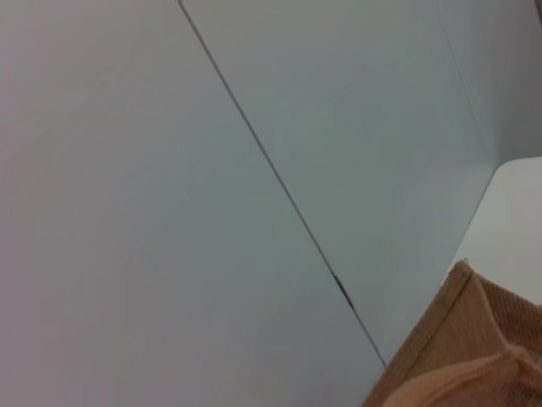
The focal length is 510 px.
**does the pale grey panelled wall located at column 170, row 170 exceed 500 mm in distance from the camera**
no

**From the viewpoint of this shot, is the spot at pixel column 180, row 149 under 200 mm away?**
no

**Give me the depth of the spot at pixel column 215, row 147. [millimeters] Digits only.**
409

**What depth does the camera see the spot at pixel column 376, row 249 at? [millimeters] Digits only.**
560

**The spot at pixel column 90, row 127 or the spot at pixel column 394, row 197: which one is nearer the camera?**
spot at pixel column 90, row 127

**The spot at pixel column 286, row 288 — depth? [millimeters] Digits only.**
458

**What is the Euclidean distance between the spot at pixel column 90, row 127 and the pale grey panelled wall located at column 170, row 170? [millimeters] Digits only.**
66

